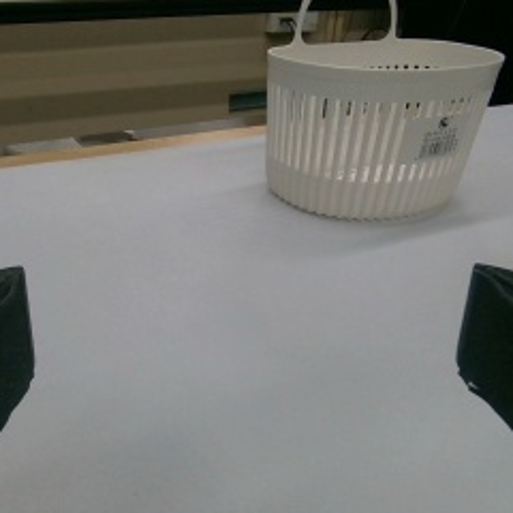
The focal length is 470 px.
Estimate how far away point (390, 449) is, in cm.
17.0
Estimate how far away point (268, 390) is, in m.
0.195
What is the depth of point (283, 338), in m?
0.222
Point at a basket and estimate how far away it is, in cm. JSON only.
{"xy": [383, 129], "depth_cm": 28.1}
